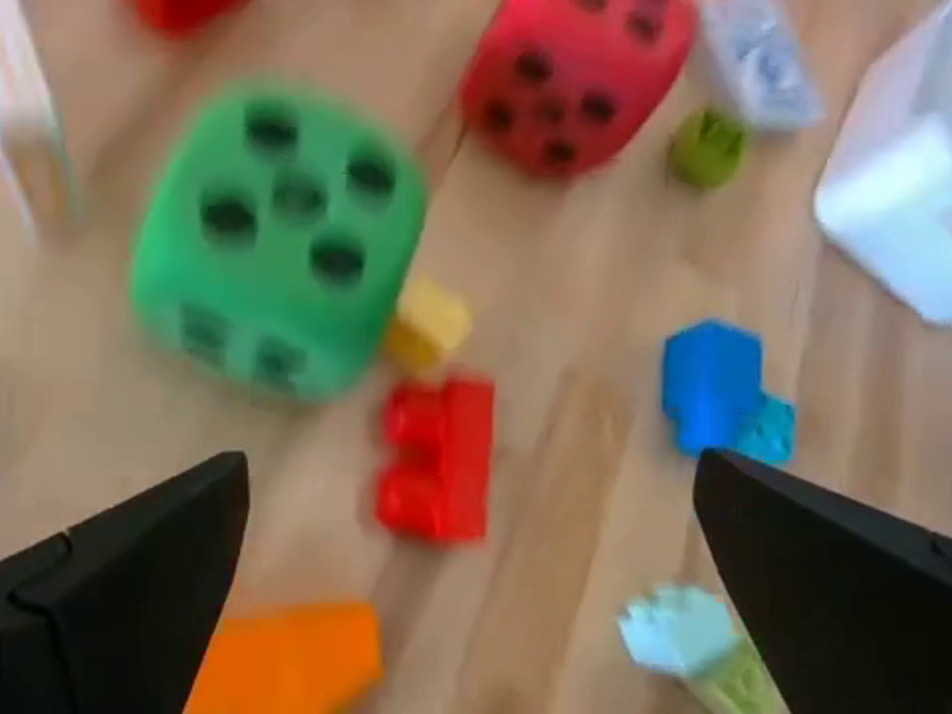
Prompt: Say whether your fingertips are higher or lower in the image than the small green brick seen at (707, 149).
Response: Lower

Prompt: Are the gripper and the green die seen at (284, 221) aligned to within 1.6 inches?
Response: No

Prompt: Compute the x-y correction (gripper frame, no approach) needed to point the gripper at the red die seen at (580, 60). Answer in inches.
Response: 2.1 inches right, then 3.2 inches up

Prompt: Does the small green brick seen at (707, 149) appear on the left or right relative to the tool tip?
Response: Right

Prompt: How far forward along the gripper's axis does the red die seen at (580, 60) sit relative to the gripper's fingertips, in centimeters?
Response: Around 18.9 centimeters

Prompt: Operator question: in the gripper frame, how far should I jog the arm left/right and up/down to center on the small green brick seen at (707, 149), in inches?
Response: 5.6 inches right, then 1.8 inches up

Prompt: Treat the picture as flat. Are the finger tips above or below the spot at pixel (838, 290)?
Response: Below

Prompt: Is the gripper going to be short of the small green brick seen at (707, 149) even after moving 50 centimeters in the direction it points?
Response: No

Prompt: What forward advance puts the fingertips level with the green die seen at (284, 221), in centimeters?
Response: Around 9.5 centimeters

